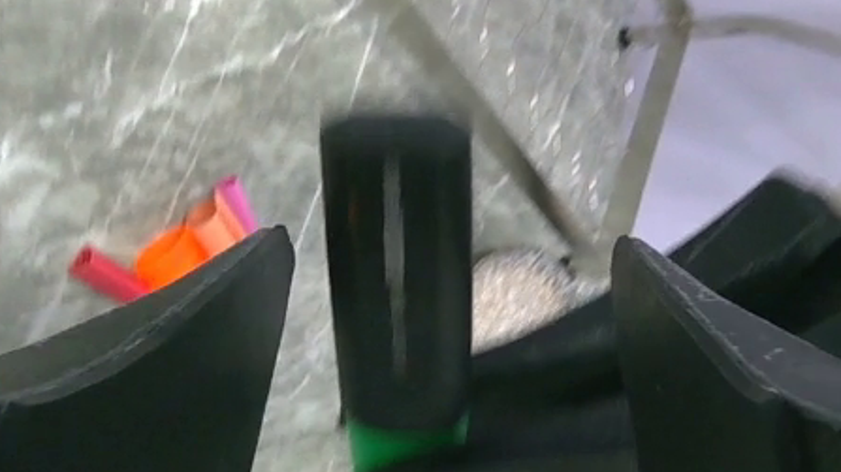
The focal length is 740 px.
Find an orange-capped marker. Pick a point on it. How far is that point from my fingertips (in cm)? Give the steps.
Where the fingertips would meet: at (451, 250), depth ≈ 14.9 cm
Orange-capped marker: at (175, 252), depth ≈ 30.6 cm
Ahead = object depth - fingertip depth = 30.6 - 14.9 = 15.7 cm
Right of the fingertips ≈ -12.1 cm
Down from the fingertips ≈ 2.0 cm
Straight-line distance = sqrt(ahead^2 + right^2 + down^2) = sqrt(15.7^2 + (-12.1)^2 + 2.0^2) = 19.9 cm
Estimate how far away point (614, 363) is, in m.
0.174
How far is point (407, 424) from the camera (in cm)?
15.0
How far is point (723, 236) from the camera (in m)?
0.178
